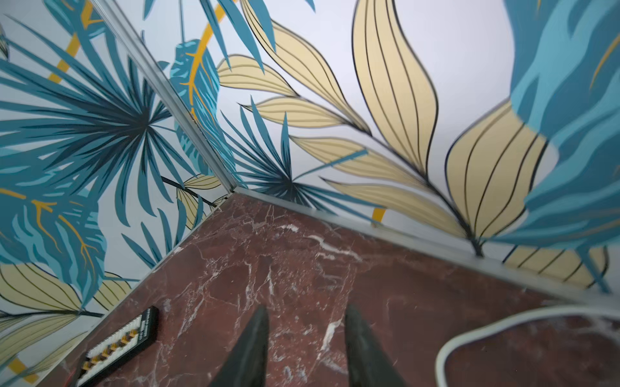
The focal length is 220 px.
**Question:** Quick one: point (x=529, y=213) or point (x=520, y=90), which is farther out from the camera?
**Answer:** point (x=529, y=213)

**Question:** Quick one: depth of point (x=553, y=317)? (in metres) Just the number.
**Answer:** 0.232

**Question:** How far apart are point (x=198, y=48) and point (x=502, y=135) in real space, point to point? (in metres) Just the number.
**Answer:** 0.487

**Question:** Is point (x=502, y=135) farther from the camera than point (x=198, y=48), or is it the other way around?
**Answer:** point (x=198, y=48)

